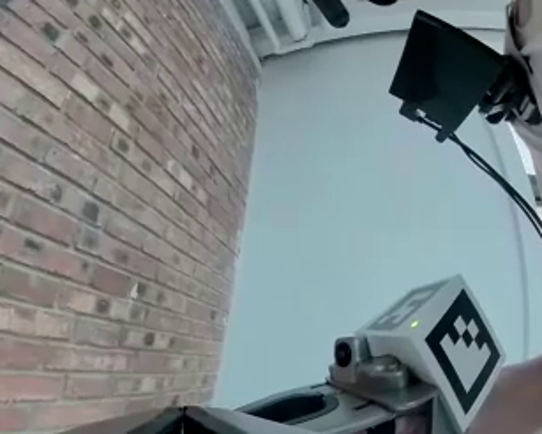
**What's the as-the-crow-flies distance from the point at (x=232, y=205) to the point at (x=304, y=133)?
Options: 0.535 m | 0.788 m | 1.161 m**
0.535 m

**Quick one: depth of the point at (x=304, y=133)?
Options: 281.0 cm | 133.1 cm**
133.1 cm

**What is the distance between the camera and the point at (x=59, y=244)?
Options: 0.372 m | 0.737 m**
0.372 m

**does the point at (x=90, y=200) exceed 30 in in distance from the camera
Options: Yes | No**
No

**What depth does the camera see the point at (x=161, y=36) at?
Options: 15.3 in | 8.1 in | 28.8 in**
28.8 in

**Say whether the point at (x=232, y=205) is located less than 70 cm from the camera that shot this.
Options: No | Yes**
No

